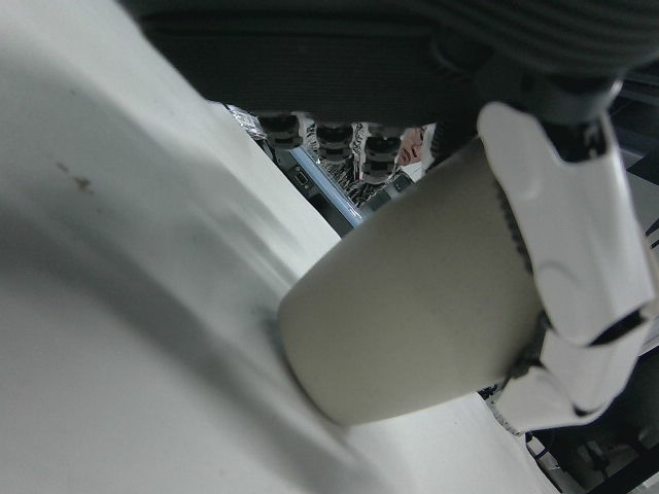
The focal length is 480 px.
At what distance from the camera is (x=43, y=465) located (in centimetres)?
6.6

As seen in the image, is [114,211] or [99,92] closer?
[114,211]

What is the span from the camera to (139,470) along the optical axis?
0.08 m

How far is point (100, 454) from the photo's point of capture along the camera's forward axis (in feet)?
0.25

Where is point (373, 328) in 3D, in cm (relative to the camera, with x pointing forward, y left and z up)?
(12.4, -1.1, -2.2)

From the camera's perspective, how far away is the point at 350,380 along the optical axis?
0.440 ft

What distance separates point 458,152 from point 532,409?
0.201ft

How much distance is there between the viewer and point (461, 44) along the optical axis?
0.07 metres

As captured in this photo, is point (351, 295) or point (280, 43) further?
point (351, 295)

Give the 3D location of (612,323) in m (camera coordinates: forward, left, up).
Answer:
(0.078, -0.046, -0.013)

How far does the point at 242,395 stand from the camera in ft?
0.41

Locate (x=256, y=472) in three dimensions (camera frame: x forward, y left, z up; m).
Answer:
(0.107, 0.017, -0.051)

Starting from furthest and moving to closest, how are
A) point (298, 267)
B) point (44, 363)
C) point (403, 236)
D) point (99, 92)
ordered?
1. point (298, 267)
2. point (99, 92)
3. point (403, 236)
4. point (44, 363)

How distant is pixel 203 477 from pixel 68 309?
4.1 centimetres

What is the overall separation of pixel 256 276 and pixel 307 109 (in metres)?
0.12

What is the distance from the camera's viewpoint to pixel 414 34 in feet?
0.24

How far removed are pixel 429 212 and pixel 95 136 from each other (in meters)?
0.11

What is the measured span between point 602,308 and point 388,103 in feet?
0.16

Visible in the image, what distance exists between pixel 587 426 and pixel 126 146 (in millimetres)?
1140

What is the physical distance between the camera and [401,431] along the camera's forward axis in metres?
0.23

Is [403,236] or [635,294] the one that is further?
[403,236]

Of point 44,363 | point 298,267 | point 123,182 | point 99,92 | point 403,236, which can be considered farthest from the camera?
point 298,267

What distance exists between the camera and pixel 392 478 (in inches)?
6.98
